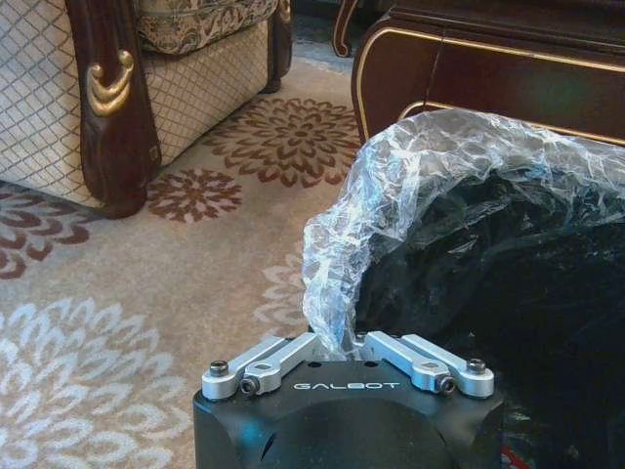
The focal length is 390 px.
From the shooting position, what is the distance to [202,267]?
29.10 inches

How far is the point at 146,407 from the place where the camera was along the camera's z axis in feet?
1.726

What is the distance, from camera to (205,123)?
1.037 m

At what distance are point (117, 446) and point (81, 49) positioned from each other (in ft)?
1.953

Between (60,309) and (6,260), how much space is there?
18.1 cm

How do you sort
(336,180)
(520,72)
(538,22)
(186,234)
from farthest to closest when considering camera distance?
(336,180) > (186,234) > (520,72) > (538,22)

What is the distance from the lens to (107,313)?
0.639 m

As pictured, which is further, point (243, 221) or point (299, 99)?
point (299, 99)

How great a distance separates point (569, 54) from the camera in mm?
509

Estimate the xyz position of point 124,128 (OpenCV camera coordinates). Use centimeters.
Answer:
(-36.0, -20.9, 72.1)

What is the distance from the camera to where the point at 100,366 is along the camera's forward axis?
0.566 meters

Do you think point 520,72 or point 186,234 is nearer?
point 520,72

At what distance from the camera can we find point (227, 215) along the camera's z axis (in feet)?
2.846

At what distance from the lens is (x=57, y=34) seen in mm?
586

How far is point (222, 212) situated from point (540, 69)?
0.649 meters

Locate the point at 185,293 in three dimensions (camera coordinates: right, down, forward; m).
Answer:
(-0.232, 0.097, 0.685)

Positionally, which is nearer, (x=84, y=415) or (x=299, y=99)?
(x=84, y=415)

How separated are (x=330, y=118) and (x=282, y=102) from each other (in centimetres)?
20.3

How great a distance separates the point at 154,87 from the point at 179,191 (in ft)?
0.775

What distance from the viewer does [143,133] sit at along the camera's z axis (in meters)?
0.784

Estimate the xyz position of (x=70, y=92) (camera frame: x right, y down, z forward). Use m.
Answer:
(-0.405, -0.243, 0.631)

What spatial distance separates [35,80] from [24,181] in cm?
21.0

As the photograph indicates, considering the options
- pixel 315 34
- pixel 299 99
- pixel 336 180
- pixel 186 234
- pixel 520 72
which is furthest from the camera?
pixel 315 34
